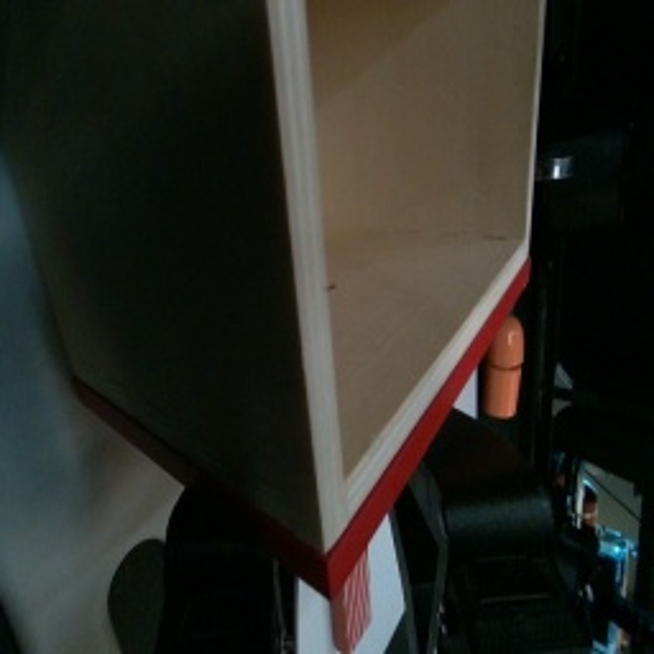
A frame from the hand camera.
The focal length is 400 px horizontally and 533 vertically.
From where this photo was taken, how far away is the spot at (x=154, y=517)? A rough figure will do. 15 centimeters
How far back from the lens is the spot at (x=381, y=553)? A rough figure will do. 27 centimeters
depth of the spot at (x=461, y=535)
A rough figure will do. 7 centimeters
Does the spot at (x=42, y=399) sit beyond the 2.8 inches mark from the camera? Yes
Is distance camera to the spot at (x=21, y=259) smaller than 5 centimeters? No
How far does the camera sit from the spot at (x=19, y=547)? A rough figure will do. 11 centimeters
